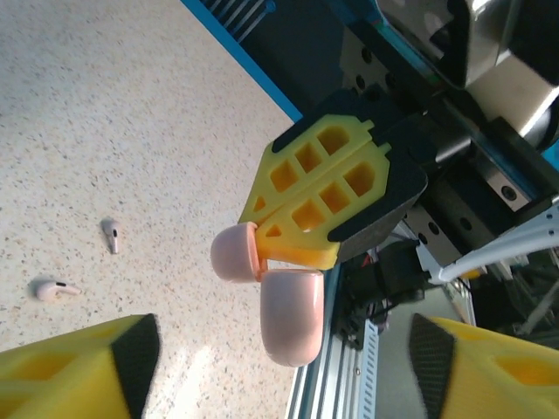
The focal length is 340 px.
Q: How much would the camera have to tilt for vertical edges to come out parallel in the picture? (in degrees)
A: 38
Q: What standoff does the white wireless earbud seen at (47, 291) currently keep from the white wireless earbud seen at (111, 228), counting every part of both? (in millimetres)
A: 49
